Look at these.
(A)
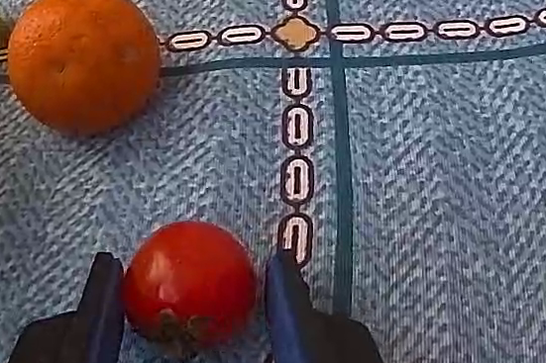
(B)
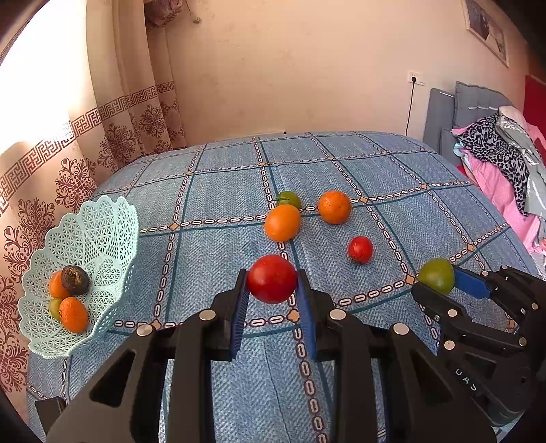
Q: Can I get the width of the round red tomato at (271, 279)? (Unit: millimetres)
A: about 27 millimeters
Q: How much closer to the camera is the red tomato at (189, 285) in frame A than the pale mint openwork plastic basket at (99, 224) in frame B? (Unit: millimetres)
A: 108 millimeters
